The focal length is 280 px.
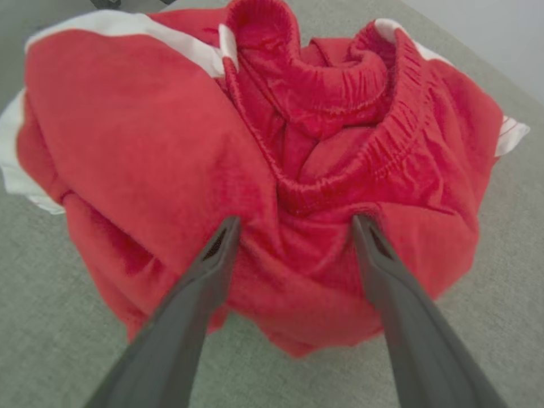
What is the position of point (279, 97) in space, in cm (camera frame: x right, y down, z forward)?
(0.3, -5.0, 12.9)

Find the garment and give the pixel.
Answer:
(271, 170)

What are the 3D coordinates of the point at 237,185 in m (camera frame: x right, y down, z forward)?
(-0.013, -0.007, 0.105)

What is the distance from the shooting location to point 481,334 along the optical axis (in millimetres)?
136

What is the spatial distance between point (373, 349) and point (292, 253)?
0.230 ft

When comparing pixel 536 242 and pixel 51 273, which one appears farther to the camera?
pixel 536 242

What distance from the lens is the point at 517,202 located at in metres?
0.181

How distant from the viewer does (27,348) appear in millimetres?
114

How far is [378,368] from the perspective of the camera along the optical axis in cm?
12.3

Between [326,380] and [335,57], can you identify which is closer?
[326,380]

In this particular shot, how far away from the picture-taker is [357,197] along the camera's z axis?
0.108 m

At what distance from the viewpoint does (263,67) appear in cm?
13.2

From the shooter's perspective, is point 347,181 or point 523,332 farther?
point 523,332

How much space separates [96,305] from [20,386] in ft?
0.135

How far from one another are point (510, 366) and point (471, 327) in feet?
0.102

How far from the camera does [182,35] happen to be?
0.141 m

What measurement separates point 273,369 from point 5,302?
0.121m

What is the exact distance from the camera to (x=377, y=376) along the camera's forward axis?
12.2cm
